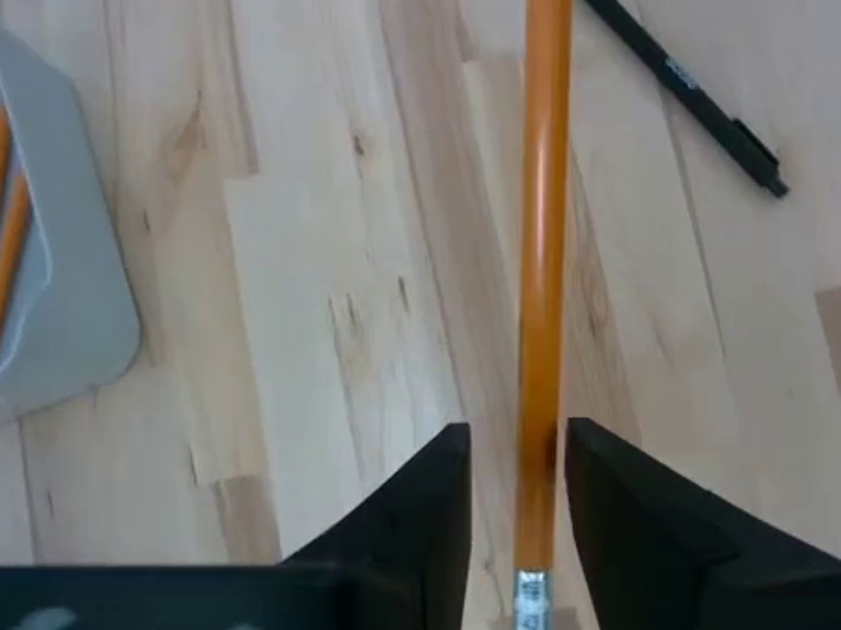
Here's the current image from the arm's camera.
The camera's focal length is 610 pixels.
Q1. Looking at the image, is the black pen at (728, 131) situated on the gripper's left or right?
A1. right

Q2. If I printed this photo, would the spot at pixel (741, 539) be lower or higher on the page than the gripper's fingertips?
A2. lower

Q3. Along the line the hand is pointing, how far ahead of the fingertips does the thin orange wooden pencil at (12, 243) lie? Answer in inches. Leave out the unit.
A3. 8

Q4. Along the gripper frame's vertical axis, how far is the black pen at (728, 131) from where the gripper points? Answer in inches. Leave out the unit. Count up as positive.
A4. 2

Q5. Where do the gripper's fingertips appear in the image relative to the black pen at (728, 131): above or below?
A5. below

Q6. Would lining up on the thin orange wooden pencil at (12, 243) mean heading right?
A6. no

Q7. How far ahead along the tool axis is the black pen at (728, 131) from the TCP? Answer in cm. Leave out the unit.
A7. 19

